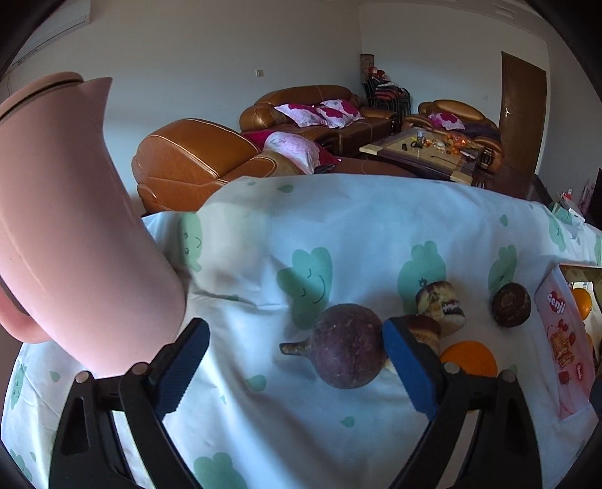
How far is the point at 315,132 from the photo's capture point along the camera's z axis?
69.21 inches

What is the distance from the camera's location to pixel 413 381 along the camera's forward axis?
0.070 metres

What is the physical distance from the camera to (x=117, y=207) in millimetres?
119

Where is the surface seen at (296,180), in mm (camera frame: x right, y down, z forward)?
(2, -70, 203)

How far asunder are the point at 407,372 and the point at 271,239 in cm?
13.8

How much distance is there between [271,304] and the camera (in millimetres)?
170

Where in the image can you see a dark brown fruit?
(512,305)

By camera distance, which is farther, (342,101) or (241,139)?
(342,101)

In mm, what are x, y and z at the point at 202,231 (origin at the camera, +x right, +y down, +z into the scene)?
(-80, -23, 192)

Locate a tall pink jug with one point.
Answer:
(75, 226)

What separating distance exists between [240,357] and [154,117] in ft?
7.209

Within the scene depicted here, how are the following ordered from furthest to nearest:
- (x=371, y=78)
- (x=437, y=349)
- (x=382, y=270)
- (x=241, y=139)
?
1. (x=371, y=78)
2. (x=241, y=139)
3. (x=382, y=270)
4. (x=437, y=349)

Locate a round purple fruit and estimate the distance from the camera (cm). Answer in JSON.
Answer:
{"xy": [348, 346], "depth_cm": 10.4}

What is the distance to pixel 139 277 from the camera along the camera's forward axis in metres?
0.139

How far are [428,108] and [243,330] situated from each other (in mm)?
4139

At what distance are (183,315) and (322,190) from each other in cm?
16.2

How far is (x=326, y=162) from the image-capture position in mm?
1238

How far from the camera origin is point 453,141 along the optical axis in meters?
1.450

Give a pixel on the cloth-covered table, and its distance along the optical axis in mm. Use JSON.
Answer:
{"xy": [263, 414], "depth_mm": 114}

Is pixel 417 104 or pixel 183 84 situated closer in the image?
pixel 183 84

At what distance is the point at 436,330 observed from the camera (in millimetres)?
117
